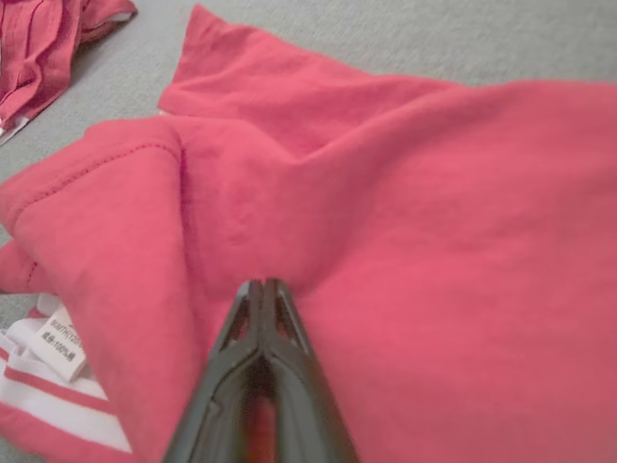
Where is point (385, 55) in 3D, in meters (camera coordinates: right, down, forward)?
(0.033, -0.076, 0.178)

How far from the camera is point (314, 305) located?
0.09 metres

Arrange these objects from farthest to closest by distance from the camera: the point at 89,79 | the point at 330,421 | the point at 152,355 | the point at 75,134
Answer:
the point at 89,79, the point at 75,134, the point at 152,355, the point at 330,421

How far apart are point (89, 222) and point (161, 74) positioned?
16.8 cm

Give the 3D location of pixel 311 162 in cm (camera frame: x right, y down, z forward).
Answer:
(0.0, -1.7, 9.9)

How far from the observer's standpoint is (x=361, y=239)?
9.6 centimetres

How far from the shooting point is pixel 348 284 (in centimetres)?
9.4

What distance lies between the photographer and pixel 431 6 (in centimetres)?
19.4

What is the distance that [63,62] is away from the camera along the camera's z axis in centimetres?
26.8

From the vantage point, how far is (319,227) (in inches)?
3.84

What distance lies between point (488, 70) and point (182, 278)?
13.4 centimetres

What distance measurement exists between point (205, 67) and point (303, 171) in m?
0.08

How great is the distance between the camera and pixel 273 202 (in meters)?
0.10

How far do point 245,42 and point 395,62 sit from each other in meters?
0.06

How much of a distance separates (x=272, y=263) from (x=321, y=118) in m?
0.06

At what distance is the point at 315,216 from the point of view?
9.8 centimetres

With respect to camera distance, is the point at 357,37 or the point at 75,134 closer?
the point at 357,37

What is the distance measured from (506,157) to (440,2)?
0.447ft

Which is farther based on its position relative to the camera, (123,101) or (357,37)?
(123,101)

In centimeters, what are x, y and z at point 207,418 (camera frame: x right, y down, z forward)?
(-1.7, 3.1, 6.0)

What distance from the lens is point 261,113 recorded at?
0.450ft

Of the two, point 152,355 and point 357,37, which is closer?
point 152,355

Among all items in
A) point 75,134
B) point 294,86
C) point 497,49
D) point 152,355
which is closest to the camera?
point 152,355
